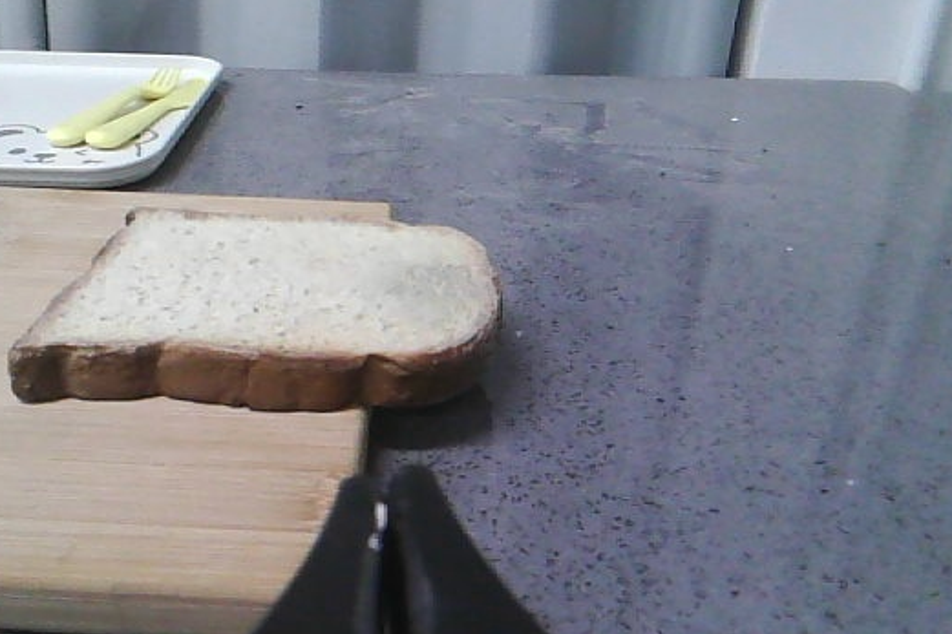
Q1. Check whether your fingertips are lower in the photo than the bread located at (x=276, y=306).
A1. yes

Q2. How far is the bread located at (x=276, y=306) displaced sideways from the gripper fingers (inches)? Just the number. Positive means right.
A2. -1.4

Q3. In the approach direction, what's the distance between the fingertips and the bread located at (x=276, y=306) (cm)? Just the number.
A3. 16.2

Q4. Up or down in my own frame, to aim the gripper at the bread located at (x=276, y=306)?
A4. down

